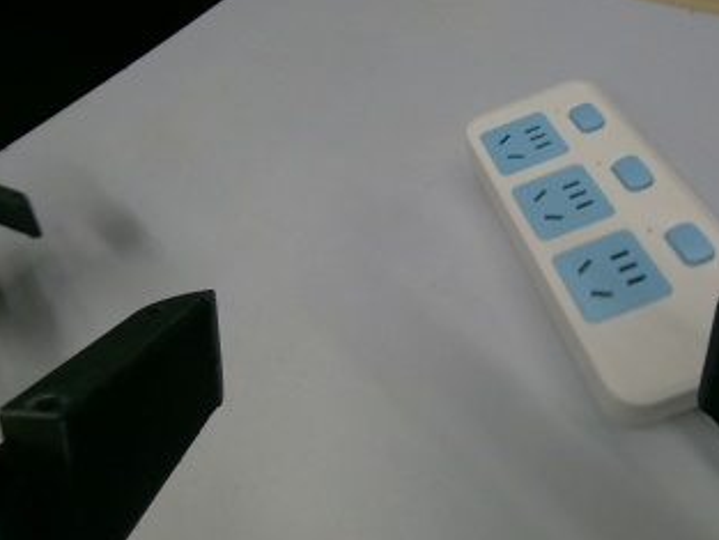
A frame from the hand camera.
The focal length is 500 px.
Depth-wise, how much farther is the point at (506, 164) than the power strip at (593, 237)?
3.7 cm
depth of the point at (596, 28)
30.6 cm
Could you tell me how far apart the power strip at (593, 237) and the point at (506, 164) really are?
5.8 cm
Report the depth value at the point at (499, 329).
21.6 cm
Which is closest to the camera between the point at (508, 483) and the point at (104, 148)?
the point at (508, 483)
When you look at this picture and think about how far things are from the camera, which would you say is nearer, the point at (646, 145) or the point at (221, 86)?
the point at (646, 145)
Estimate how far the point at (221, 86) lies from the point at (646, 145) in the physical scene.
32.9 cm
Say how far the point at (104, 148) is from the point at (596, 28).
37.8 cm
